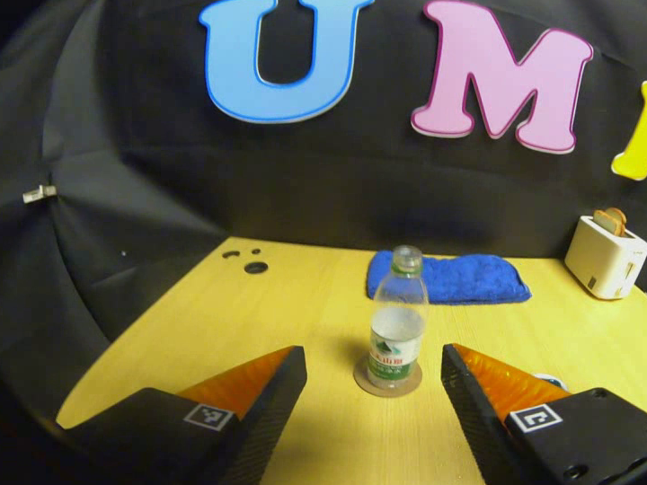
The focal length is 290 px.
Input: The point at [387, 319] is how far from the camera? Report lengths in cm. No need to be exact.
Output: 28 cm.
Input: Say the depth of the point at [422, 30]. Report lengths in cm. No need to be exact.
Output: 35 cm.
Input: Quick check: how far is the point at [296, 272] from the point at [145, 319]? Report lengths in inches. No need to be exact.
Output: 14 in.
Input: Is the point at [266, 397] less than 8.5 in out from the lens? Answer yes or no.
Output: Yes.
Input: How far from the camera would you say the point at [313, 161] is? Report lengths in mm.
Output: 547 mm.
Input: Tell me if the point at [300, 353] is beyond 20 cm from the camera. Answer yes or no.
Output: No.
